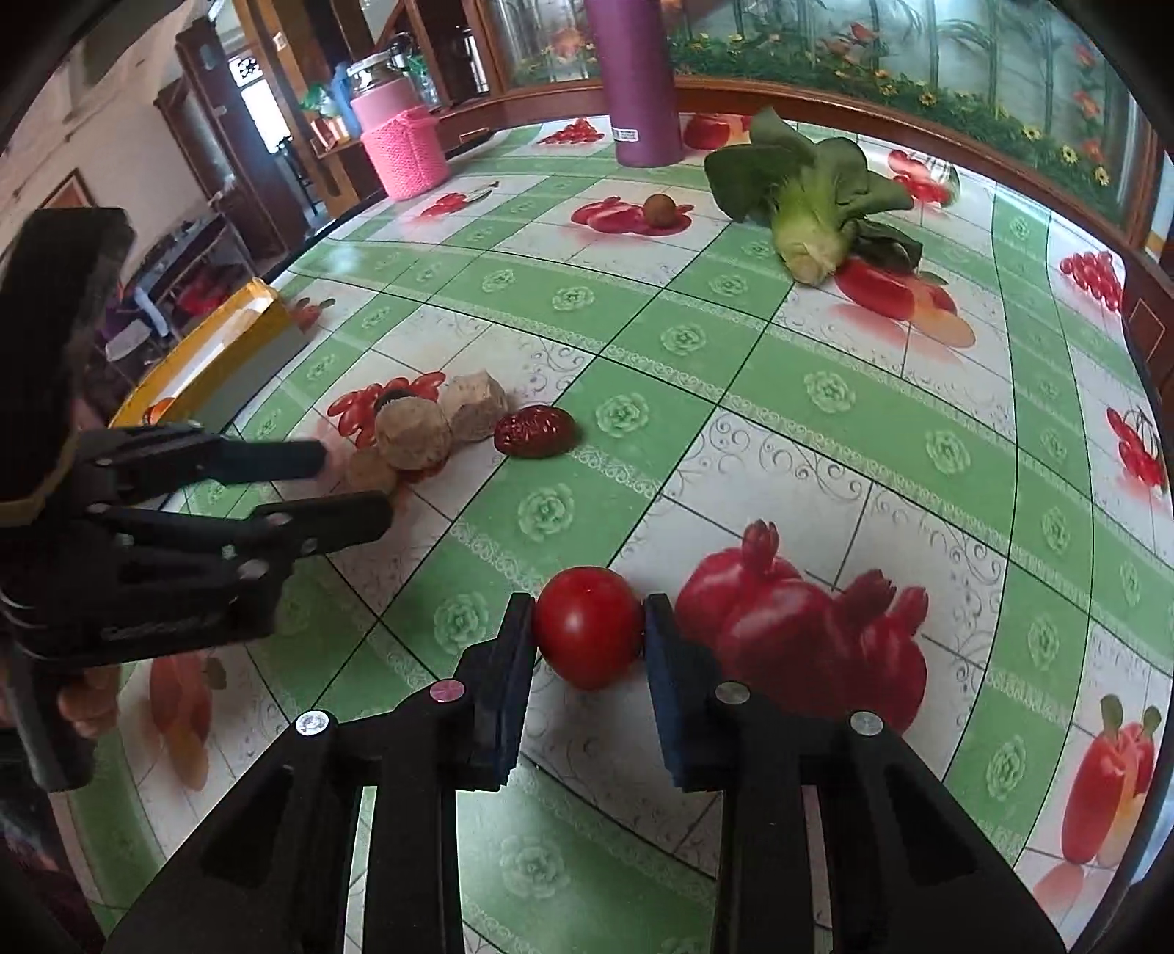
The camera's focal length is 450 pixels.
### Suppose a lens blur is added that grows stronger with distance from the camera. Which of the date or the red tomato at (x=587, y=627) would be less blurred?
the red tomato

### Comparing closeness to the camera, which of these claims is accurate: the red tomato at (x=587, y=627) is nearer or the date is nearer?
the red tomato is nearer

